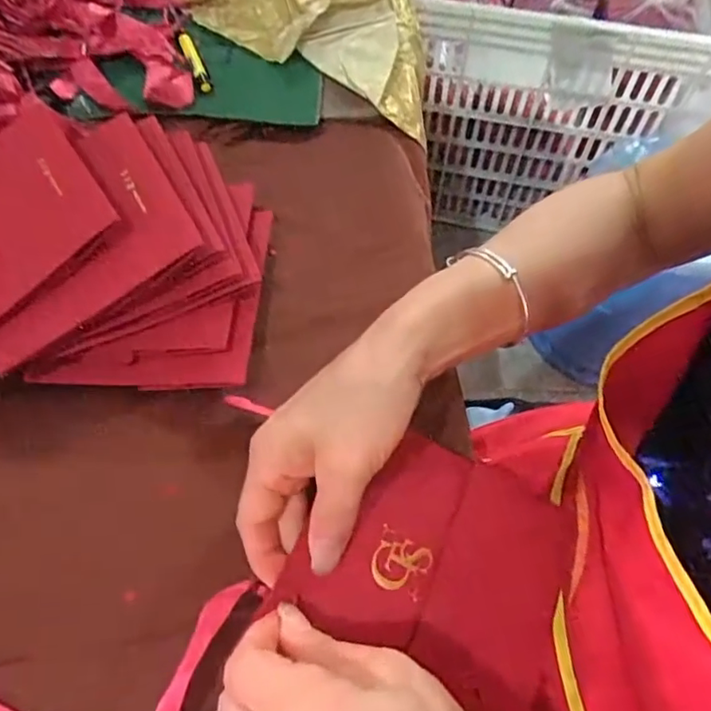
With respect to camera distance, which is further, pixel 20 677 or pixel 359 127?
pixel 359 127

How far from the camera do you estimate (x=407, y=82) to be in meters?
0.522

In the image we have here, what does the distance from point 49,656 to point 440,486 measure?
0.693ft

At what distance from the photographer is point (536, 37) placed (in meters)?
0.803

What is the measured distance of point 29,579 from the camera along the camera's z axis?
29.8 cm

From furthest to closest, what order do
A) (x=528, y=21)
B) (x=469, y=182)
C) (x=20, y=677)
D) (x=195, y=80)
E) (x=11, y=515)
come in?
(x=469, y=182), (x=528, y=21), (x=195, y=80), (x=11, y=515), (x=20, y=677)

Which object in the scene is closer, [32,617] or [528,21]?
[32,617]

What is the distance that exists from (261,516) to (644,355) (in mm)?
191

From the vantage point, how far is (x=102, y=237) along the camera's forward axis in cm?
33.4

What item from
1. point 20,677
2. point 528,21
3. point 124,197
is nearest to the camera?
point 20,677

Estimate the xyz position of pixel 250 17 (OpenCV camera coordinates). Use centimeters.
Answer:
(-9.5, -30.6, 52.1)

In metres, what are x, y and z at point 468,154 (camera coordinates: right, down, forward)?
(0.197, -0.351, 1.004)

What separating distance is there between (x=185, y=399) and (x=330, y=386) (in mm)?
127

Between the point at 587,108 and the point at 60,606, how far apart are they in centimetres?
91.9

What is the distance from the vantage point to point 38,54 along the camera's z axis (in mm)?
483

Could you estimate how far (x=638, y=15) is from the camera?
3.485 feet

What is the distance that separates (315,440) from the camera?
0.249m

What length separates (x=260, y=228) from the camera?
0.403 meters

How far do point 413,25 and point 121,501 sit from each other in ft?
1.739

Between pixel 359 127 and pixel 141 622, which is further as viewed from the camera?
pixel 359 127

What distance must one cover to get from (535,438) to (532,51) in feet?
2.149

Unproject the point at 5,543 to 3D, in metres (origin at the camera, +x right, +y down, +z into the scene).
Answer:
(-0.187, 0.100, 0.307)

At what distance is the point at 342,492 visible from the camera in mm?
251
